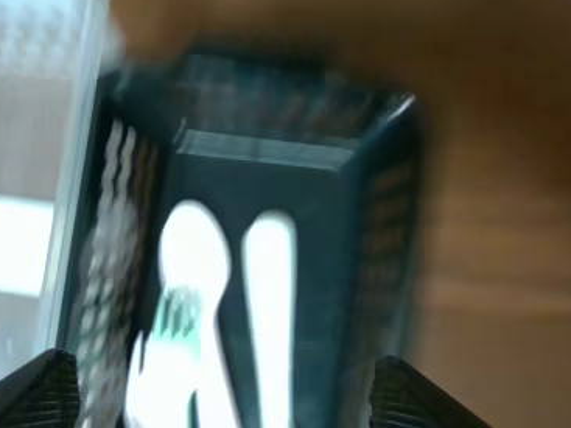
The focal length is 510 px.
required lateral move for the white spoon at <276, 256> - Right
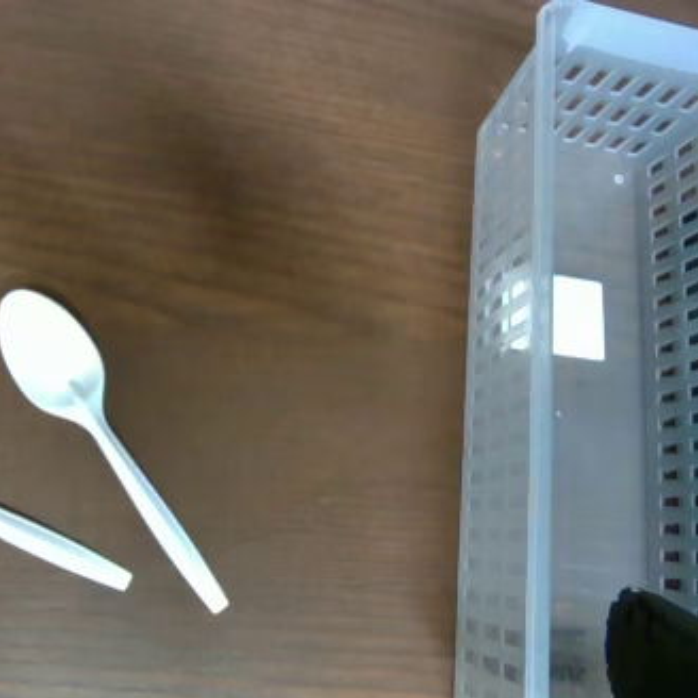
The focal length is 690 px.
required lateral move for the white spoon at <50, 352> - Left
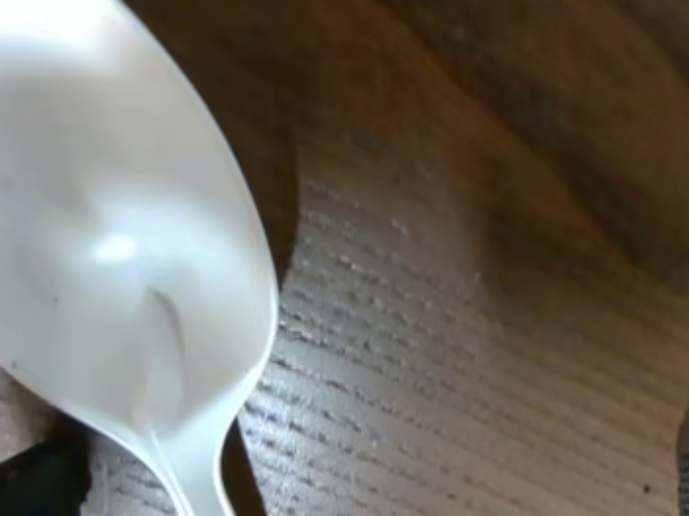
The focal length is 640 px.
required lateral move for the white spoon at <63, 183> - Left
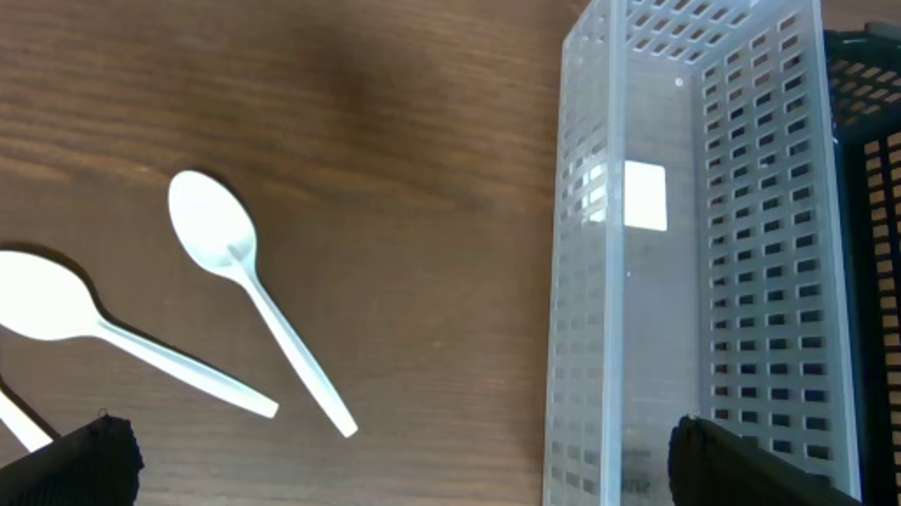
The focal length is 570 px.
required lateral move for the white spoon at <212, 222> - Left
